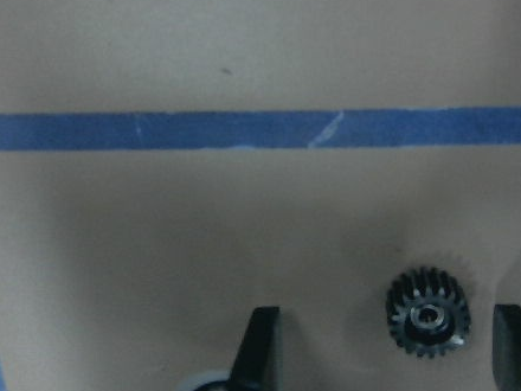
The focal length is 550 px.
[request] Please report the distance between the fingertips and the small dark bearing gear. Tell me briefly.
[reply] Roughly 0.8 in.
